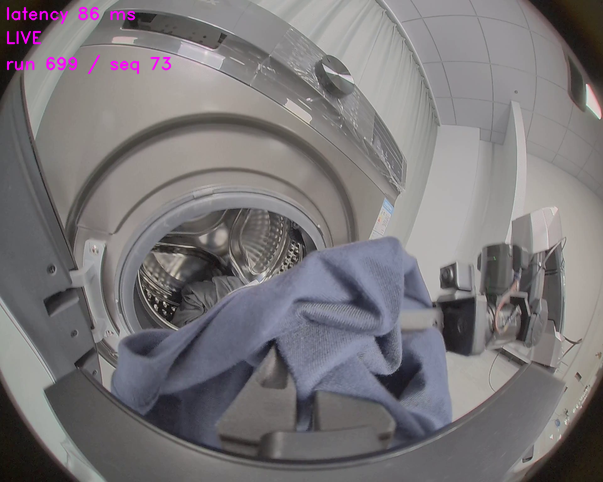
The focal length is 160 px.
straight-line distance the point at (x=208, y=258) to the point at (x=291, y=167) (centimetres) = 38.5
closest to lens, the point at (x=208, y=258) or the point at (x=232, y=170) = point at (x=232, y=170)
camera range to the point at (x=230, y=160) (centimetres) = 14.7
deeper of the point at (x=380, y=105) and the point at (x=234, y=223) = point at (x=380, y=105)
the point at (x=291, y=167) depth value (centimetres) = 18.7
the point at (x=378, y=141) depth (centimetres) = 23.9
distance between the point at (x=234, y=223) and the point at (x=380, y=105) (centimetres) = 132.0
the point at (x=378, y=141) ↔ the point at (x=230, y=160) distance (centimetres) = 24.2
